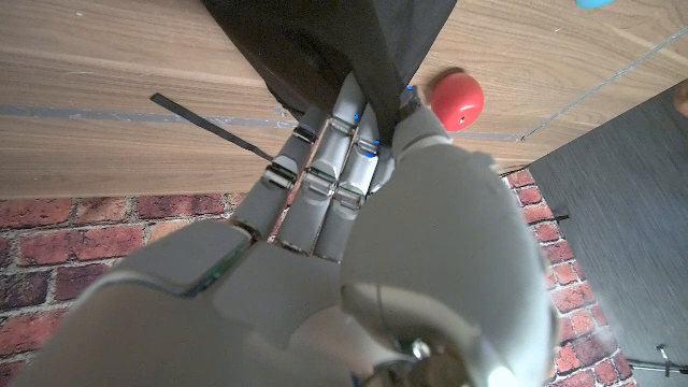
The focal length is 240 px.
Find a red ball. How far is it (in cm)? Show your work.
Location: (457, 102)
Opposite edges: (442, 78), (472, 120)
Apparent span = sqrt((472 - 442)^2 + (120 - 78)^2) = 52 px
Real span: about 7.5 cm
Distance from the camera = focal length * real span / apparent span = 240 * 7.5 / 52 = 34.6 cm
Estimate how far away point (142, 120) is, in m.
0.343
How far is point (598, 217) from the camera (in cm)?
155.7
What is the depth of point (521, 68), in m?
0.390
